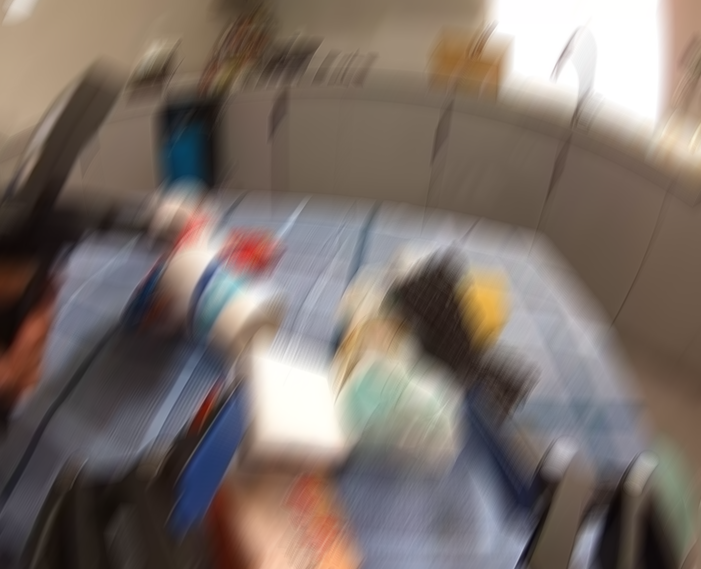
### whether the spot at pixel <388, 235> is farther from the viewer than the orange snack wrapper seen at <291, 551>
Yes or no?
yes

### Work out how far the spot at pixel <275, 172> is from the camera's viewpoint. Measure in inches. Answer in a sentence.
The depth is 62.9in.

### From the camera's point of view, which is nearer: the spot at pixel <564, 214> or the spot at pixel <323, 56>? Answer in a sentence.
The spot at pixel <564, 214> is nearer the lens.

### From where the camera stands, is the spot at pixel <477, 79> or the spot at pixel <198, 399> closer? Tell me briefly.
Should be the spot at pixel <198, 399>.

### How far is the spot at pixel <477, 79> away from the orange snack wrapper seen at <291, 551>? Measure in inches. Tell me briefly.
65.9in or so.

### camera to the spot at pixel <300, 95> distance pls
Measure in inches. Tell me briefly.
Close to 51.5in.

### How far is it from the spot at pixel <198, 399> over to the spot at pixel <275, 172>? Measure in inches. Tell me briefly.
Close to 62.3in.

